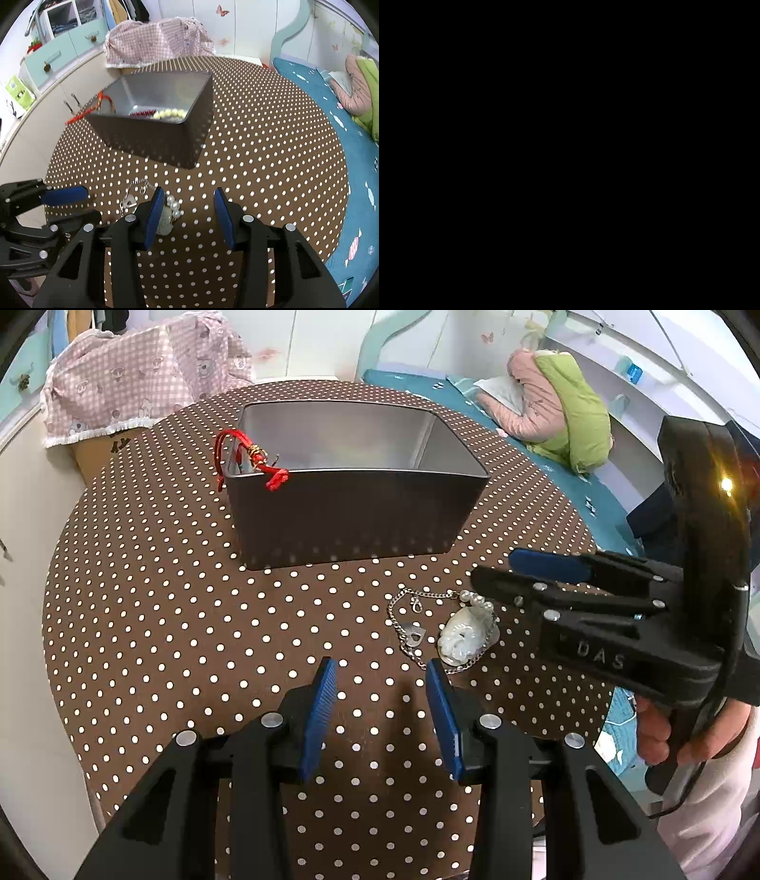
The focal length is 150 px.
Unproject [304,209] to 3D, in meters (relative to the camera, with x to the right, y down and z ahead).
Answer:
(0.122, 0.059, 0.110)

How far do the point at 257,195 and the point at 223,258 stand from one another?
0.070 m

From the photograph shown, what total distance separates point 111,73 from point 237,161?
1.164 meters

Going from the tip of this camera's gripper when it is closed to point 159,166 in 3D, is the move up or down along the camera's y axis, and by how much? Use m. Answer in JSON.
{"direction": "up", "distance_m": 0.022}

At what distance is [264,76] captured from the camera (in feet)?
0.888

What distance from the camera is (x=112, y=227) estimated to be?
0.063m

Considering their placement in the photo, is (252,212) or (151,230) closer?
(151,230)

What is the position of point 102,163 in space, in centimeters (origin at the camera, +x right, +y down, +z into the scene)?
(-12.2, 1.2, 18.0)

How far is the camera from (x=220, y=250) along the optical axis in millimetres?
107

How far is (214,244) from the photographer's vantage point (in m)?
0.111

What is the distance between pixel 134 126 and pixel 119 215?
0.310 feet

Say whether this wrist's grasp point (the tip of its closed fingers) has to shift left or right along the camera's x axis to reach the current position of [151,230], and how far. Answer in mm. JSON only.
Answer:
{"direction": "left", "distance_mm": 23}

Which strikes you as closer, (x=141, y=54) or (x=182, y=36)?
(x=141, y=54)

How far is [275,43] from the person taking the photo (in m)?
0.903

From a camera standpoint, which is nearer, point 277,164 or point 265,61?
point 277,164

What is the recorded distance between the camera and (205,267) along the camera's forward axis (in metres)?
0.099

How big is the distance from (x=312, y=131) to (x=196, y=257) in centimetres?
23.2

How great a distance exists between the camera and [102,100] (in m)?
0.168

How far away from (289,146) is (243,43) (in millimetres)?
1472

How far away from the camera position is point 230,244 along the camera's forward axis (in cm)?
6.1

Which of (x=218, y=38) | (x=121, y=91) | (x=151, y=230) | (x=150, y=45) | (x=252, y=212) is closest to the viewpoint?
(x=151, y=230)

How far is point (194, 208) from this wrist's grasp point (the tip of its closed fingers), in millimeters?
17

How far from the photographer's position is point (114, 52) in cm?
77.9

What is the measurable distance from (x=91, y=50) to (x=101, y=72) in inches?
9.17

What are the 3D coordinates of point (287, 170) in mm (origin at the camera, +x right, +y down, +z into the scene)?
(113, 19, 140)

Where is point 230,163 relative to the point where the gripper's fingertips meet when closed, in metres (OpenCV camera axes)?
(0.045, -0.027, 0.028)

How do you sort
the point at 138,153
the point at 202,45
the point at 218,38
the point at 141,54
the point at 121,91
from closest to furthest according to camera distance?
the point at 138,153 → the point at 121,91 → the point at 141,54 → the point at 202,45 → the point at 218,38
